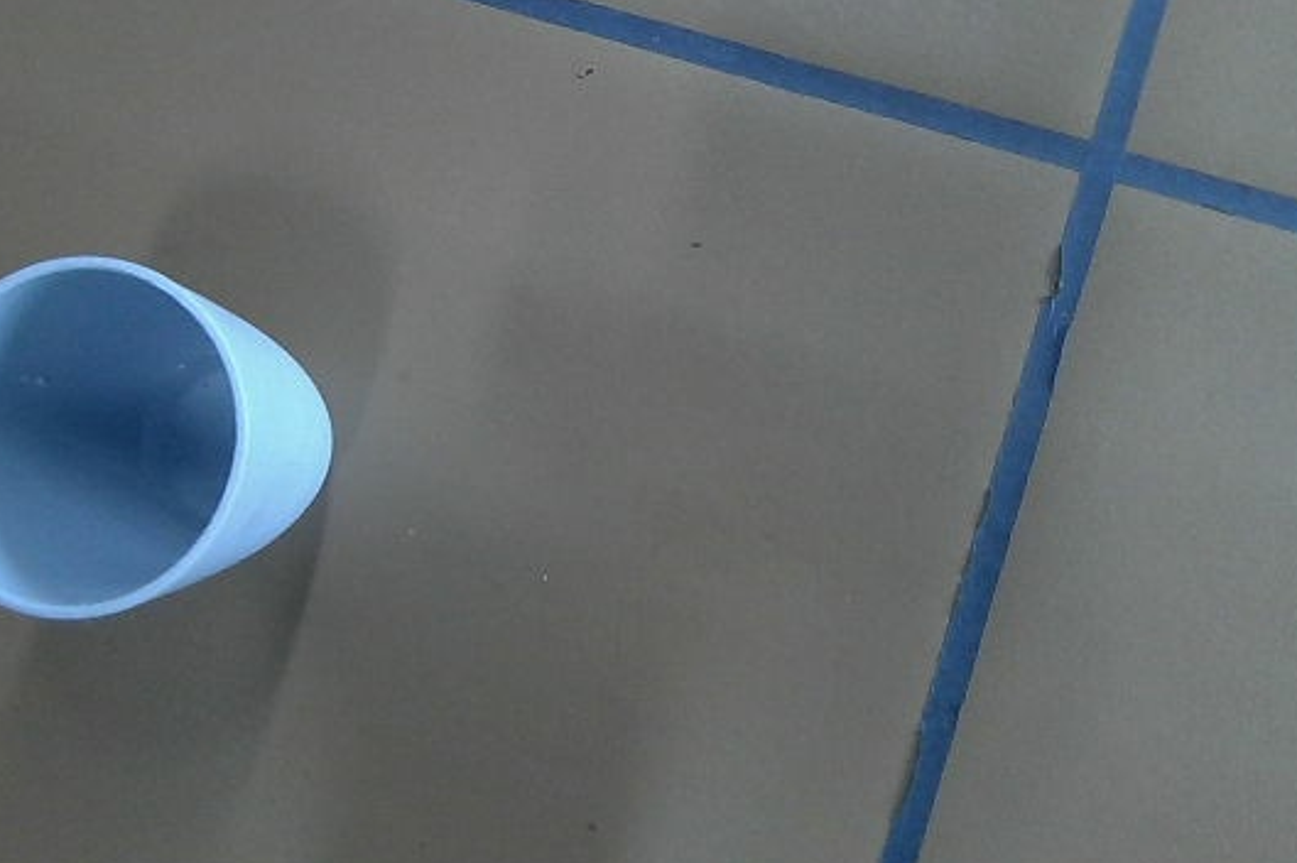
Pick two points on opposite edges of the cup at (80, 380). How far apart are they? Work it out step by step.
Actual size ≈ 7.9 cm
Endpoints: (24, 267), (183, 585)
Size in the image = √((183 - 24)² + (585 - 267)²) = 356 px
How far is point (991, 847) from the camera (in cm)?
32.3
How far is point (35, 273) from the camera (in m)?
0.252
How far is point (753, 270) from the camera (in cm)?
34.4
